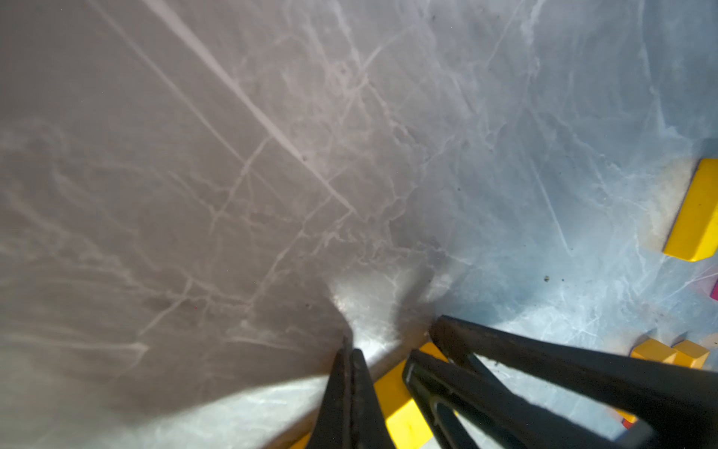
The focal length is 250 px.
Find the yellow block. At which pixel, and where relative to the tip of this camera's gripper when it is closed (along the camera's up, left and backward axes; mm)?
[404,412], offset (-17, -20, 0)

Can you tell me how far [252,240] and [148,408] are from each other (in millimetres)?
58

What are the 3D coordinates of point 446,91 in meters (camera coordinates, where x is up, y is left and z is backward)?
(0.039, -0.031, -0.081)

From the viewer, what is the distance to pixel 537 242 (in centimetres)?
11.9

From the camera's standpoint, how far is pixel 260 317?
0.080 meters

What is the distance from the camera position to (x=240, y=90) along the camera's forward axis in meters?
0.062

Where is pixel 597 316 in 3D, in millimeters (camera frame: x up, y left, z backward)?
(-58, -161, -164)

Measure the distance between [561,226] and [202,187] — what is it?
153 mm

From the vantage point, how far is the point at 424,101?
7.9 cm

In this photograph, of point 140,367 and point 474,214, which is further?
point 474,214

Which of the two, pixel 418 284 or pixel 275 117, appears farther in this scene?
pixel 418 284

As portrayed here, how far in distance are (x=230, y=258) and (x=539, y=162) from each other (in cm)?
12.3

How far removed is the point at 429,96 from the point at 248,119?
55 mm

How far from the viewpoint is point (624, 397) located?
7.1 centimetres

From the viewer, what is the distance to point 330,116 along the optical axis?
7.1 cm

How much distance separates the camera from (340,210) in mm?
80

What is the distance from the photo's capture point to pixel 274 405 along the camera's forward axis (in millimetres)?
92

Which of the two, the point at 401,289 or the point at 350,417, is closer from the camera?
the point at 350,417
